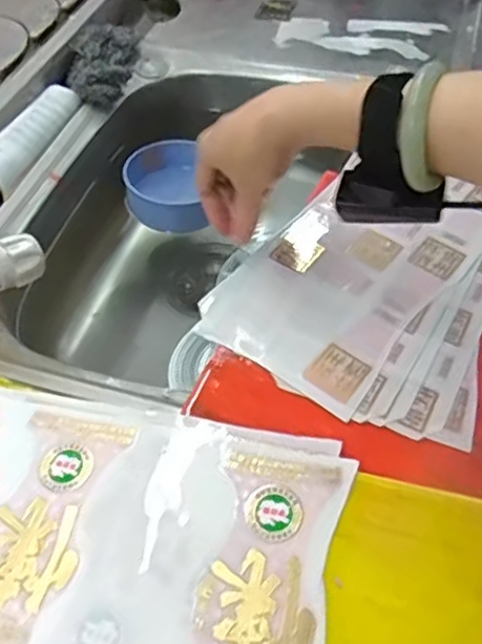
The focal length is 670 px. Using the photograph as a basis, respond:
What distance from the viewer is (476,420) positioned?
0.455 metres

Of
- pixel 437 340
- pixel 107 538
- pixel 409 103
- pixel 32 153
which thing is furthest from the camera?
pixel 32 153

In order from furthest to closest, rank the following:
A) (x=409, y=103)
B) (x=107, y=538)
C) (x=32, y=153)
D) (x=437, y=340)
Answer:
(x=32, y=153), (x=437, y=340), (x=107, y=538), (x=409, y=103)

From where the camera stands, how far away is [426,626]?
37.7 centimetres

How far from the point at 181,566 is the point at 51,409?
0.478 ft

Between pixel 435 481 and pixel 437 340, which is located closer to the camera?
pixel 435 481

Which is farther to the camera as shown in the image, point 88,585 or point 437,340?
point 437,340

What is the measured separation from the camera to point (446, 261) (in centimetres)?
54.1

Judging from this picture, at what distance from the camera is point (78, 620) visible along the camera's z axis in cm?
39.0

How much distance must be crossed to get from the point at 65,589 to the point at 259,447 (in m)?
0.144

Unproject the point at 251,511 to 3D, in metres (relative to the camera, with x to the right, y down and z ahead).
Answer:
(0.006, 0.115, 0.420)

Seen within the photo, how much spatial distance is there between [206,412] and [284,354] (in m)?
0.073

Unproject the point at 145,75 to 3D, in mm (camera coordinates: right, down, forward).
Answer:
(-111, -288, 756)

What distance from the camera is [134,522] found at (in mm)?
421

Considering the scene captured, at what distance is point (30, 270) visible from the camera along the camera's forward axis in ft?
1.704

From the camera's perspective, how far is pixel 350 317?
50.8 cm

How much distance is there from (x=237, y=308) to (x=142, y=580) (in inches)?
8.15

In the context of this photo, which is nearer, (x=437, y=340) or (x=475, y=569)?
(x=475, y=569)

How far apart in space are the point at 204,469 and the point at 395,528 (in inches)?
4.80

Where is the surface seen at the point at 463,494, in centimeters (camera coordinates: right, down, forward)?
(13.4, 10.3, 41.4)

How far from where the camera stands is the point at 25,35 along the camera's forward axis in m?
0.761

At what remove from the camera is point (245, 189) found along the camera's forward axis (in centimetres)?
49.3

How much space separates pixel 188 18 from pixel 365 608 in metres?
0.711
